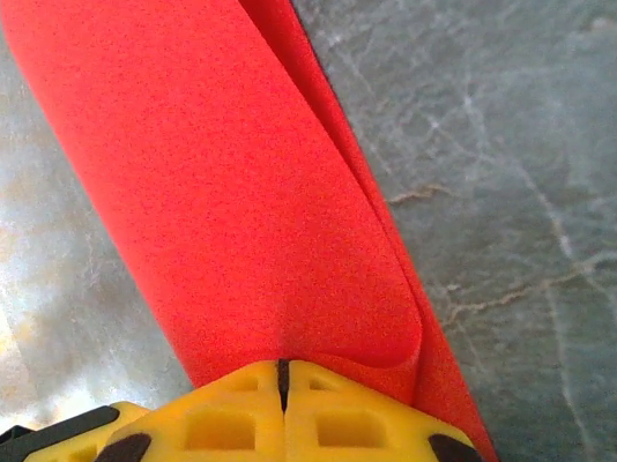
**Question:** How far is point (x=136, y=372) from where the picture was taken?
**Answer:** 19 cm

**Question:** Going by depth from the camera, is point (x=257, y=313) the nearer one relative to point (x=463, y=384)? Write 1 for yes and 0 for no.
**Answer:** 0

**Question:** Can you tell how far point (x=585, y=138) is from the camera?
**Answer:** 4 cm

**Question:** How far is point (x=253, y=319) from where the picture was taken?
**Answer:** 10 cm

